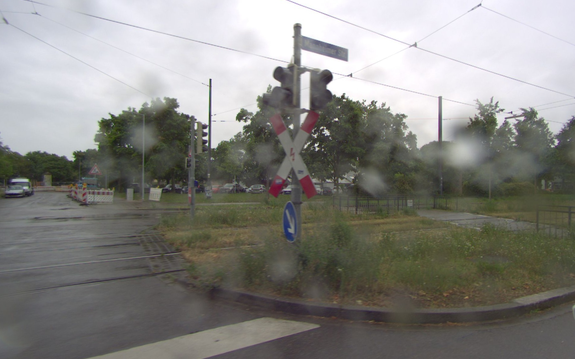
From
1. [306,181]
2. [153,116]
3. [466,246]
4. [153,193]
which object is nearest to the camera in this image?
[306,181]

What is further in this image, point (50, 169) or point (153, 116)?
point (50, 169)

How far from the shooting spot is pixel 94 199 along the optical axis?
77.8 feet

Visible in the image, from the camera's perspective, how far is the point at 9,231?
8.64m

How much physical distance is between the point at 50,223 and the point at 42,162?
8900 centimetres

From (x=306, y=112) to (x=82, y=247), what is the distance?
24839 millimetres

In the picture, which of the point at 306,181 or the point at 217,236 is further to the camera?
the point at 217,236

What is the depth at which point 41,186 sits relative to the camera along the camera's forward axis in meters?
73.5

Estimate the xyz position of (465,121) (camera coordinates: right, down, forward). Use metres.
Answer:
(12.94, -4.10, 22.65)

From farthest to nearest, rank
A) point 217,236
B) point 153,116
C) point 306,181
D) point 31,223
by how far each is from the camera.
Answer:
point 153,116 > point 31,223 > point 217,236 > point 306,181

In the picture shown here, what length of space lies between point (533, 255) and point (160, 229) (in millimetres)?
9075

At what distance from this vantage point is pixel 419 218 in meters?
12.2

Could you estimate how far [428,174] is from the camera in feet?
117

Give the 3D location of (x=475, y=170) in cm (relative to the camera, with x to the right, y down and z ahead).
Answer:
(2359, -109, 3892)

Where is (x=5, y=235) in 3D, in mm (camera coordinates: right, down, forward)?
(-7448, 1429, 8167)

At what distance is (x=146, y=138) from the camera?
27.9 m

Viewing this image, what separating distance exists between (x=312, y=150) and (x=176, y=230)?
22457mm

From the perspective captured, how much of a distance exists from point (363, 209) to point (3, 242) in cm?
1281

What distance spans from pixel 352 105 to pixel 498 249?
494 centimetres

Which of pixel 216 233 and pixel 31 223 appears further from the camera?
pixel 31 223

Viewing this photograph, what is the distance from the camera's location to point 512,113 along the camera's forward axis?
27.9 metres

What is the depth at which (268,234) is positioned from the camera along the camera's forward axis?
8.50 meters

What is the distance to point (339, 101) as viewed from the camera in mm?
4377
